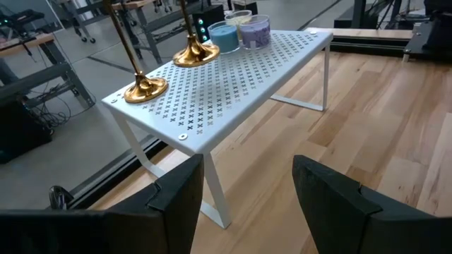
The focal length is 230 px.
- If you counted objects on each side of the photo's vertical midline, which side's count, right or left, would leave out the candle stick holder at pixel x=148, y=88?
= right
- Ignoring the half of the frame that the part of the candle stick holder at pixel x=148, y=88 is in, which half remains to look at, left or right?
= right
